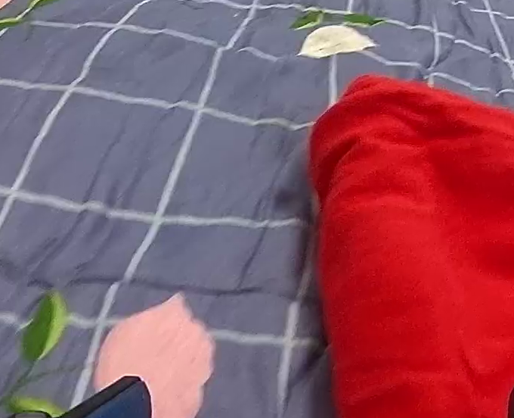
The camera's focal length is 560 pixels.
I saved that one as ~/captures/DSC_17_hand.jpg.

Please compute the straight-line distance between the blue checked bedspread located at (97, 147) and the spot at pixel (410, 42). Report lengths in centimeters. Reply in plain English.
Just about 21.9 cm.
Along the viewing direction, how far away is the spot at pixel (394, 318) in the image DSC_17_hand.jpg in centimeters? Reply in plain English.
Looks like 16.7 cm.
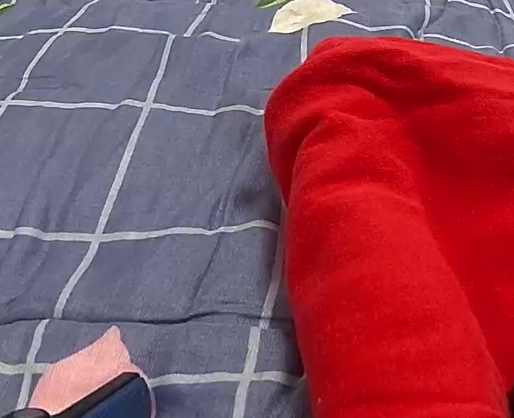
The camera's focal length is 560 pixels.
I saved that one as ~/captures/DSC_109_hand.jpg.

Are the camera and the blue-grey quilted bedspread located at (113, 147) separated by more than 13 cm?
yes
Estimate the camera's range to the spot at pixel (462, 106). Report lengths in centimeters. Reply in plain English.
Somewhere near 15.7 cm.
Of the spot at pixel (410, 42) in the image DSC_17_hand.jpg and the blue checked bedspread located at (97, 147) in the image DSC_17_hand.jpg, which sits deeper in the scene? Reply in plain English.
The spot at pixel (410, 42) in the image DSC_17_hand.jpg, it's more distant.
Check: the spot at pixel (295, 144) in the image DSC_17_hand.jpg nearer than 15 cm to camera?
no
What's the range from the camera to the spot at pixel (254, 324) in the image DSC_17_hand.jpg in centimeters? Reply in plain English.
Roughly 19.8 cm from the viewpoint.
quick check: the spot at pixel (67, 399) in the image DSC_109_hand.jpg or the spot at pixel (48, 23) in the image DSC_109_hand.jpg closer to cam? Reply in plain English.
Closer: the spot at pixel (67, 399) in the image DSC_109_hand.jpg
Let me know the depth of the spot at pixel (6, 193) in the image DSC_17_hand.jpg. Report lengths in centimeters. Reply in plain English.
It's roughly 22.4 cm from the lens.
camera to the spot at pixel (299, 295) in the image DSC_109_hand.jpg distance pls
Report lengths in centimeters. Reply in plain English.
Around 14.7 cm.
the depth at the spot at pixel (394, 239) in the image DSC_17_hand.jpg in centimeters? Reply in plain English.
It's about 18.5 cm away.
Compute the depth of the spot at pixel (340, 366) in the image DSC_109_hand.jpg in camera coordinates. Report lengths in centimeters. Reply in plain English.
Somewhere near 12.6 cm.
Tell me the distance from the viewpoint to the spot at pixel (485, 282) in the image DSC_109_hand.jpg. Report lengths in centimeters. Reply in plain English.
Roughly 15.1 cm from the viewpoint.
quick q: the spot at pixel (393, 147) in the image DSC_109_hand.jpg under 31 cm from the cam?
yes
